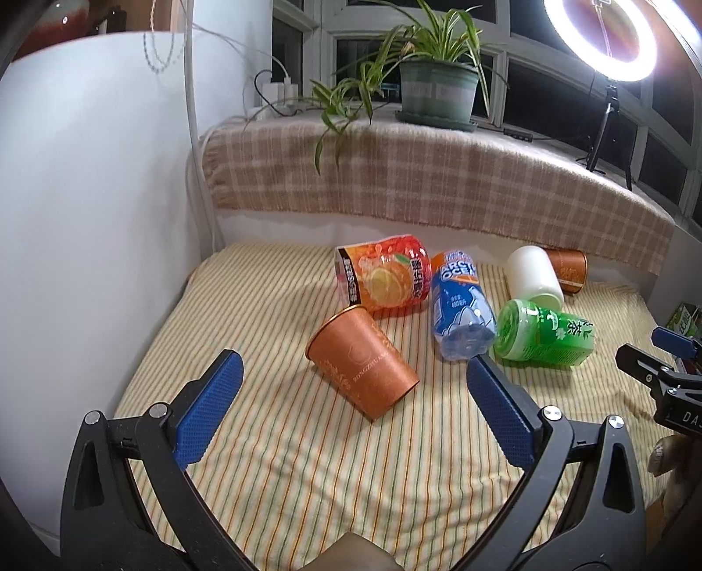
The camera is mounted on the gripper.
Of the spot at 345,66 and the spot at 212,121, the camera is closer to the spot at 212,121.
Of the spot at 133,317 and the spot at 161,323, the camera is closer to the spot at 133,317.
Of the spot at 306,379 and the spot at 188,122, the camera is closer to the spot at 306,379.
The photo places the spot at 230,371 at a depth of 94 mm.
